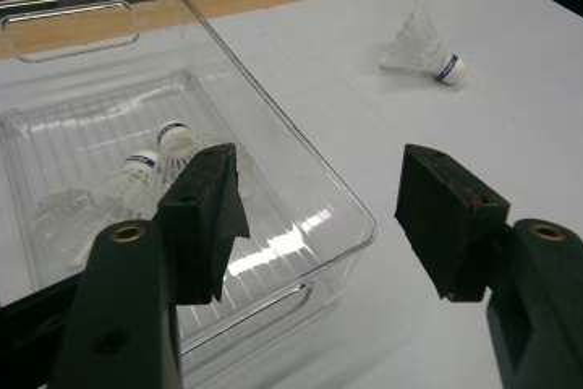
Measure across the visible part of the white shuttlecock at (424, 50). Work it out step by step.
Physical span ≈ 7.7 cm
Opposite edges: (397, 34), (464, 74)
Apparent span = √((464 − 397)² + (74 − 34)²) = 78 px
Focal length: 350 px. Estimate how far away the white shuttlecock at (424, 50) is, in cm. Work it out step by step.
Depth = focal length × physical span / apparent span = 350 × 7.7 / 78 = 34.6 cm
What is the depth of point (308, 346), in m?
0.195
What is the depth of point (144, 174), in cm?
21.2
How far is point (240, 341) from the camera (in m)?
0.192
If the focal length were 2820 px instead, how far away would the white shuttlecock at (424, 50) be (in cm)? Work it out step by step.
Depth = focal length × physical span / apparent span = 2820 × 7.7 / 78 = 278.4 cm
